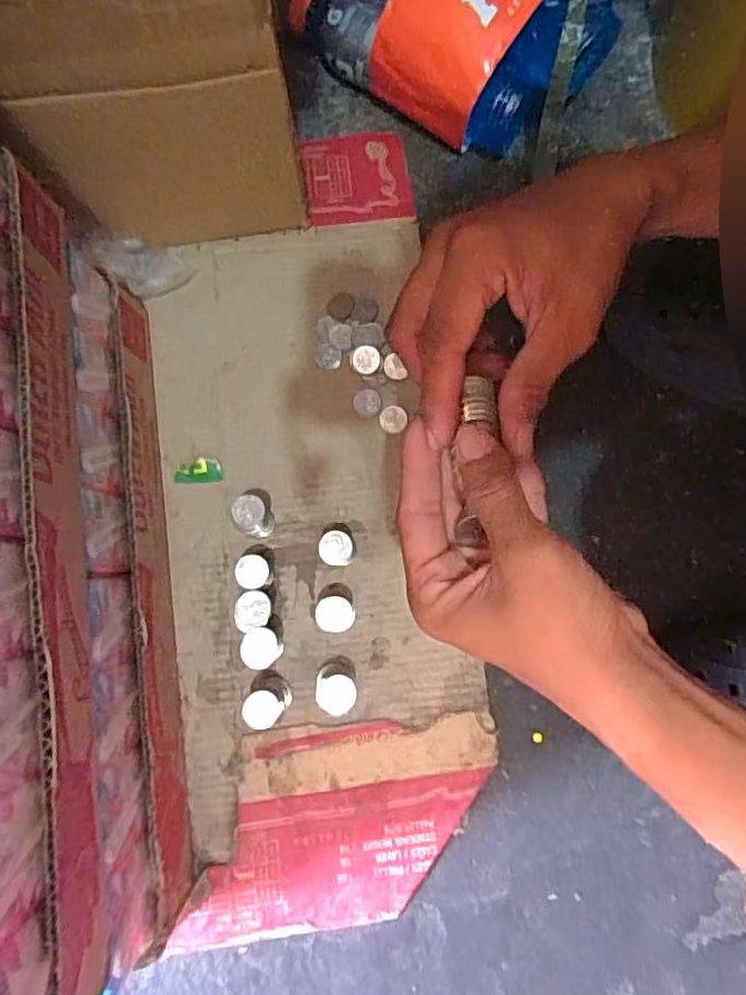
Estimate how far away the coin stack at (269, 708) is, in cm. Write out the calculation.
Edges: (280, 678), (250, 731)
True size ≈ 4.0 cm
Size in pixels = √((280 - 250)² + (731 - 678)²) = 61 px
Focal length ≈ 650 px
Distance = focal length · true size / size in pixels = 650 · 4.0 / 61 = 42.6 cm
